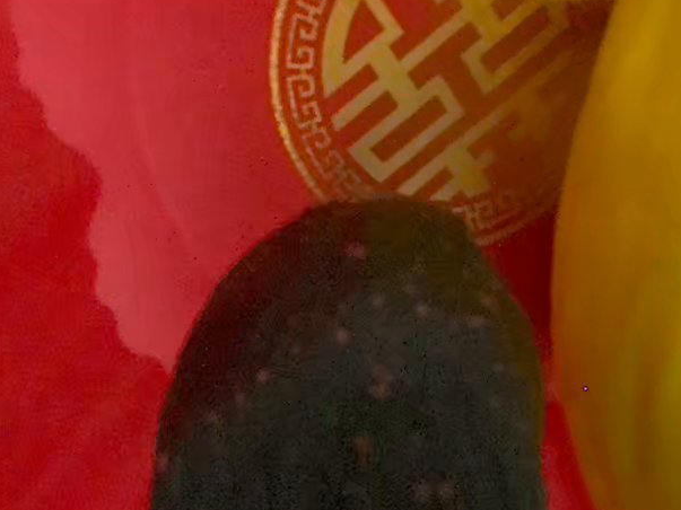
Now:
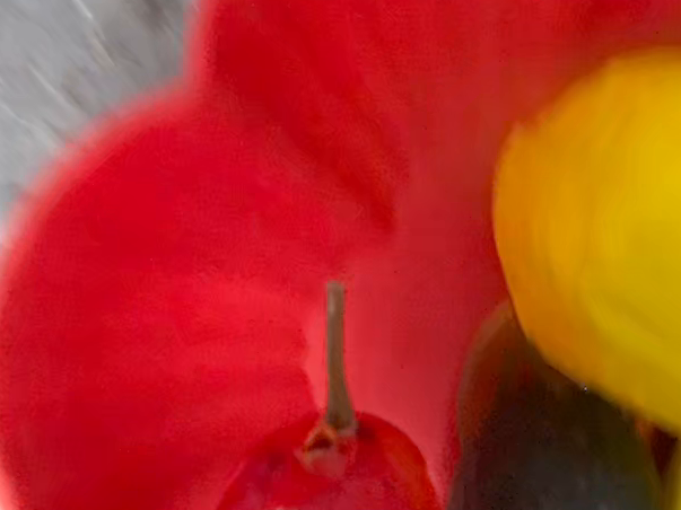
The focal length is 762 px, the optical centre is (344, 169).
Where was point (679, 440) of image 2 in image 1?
[600, 39]
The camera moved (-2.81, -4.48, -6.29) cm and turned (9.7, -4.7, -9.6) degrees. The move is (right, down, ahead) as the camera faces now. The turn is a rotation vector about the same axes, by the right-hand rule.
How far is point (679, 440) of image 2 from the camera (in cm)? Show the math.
Match in image 1: (600, 39)
Lens distortion: small, but non-square pixels can throw off triangulation
Estimated depth ≈ 15.4 cm
